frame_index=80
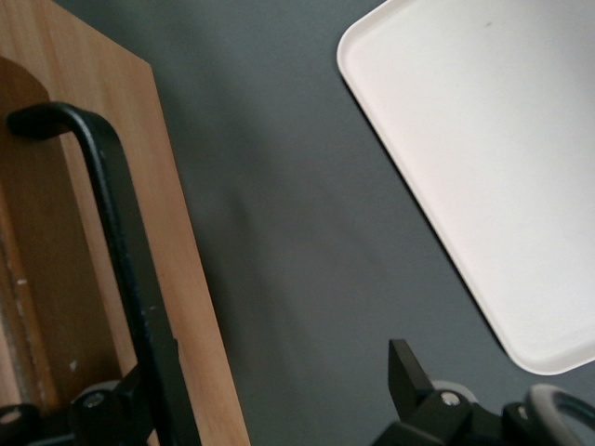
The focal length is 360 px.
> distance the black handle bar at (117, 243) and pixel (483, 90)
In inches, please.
13.6
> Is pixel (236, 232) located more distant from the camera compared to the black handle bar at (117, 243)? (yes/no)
yes
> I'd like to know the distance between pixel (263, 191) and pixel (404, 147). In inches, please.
5.9
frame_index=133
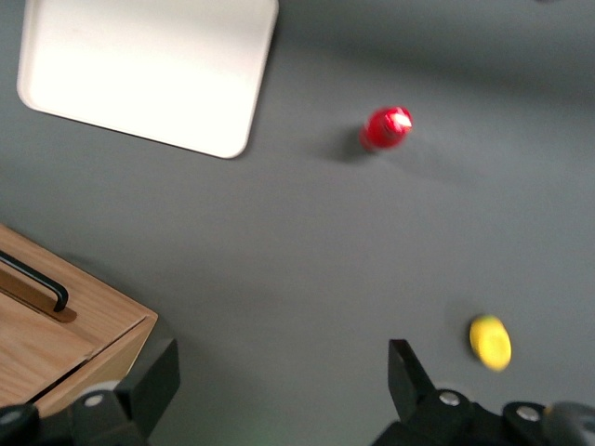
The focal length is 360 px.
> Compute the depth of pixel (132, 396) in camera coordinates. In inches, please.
4.1
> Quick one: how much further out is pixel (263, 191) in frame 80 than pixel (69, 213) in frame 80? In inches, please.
9.9
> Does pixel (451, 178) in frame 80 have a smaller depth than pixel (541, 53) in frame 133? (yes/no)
yes
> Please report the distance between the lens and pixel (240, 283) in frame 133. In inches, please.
24.0
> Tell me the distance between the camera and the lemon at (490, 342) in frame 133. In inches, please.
22.3
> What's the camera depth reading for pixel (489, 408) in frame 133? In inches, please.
24.3
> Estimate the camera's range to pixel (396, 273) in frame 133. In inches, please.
23.4
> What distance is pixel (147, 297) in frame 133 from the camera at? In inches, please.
24.4
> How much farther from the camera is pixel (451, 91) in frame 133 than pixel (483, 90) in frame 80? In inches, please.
8.6
